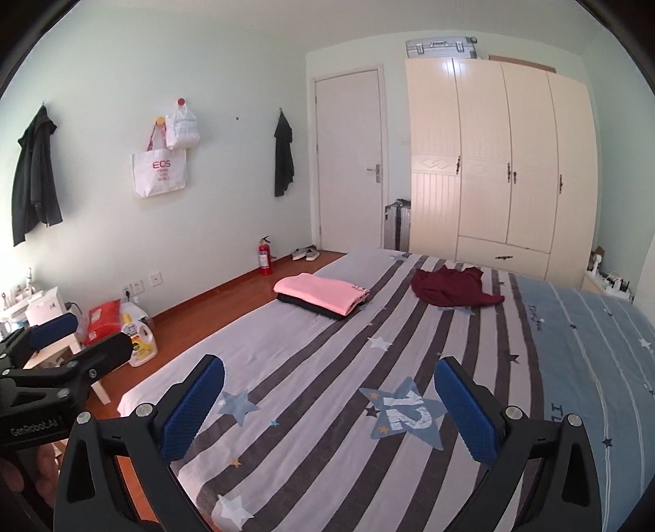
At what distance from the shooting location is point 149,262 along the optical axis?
58.69 inches

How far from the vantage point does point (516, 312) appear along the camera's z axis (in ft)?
2.478

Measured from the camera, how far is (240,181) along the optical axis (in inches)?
80.42

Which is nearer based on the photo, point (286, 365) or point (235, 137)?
point (286, 365)

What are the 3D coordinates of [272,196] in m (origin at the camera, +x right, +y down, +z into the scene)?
(-0.567, -0.896, 2.429)

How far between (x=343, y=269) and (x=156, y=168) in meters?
1.420

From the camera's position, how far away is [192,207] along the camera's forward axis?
170.6 centimetres

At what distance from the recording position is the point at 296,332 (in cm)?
73.3

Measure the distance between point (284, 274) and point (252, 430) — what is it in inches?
83.56

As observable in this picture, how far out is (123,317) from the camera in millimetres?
1150

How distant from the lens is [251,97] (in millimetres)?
1821

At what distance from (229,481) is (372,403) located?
1.055 feet

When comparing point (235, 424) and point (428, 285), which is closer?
point (235, 424)

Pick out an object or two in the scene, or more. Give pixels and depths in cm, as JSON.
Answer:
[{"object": "bed", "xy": [311, 409], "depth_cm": 46.7}, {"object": "crumpled maroon shirt", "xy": [452, 289], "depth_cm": 86.1}]

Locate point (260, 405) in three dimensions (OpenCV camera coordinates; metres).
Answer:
(-0.142, 0.257, 0.478)

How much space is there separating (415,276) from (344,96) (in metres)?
2.382

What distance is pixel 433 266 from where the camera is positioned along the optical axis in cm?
119.3

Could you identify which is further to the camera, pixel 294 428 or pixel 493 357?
pixel 493 357
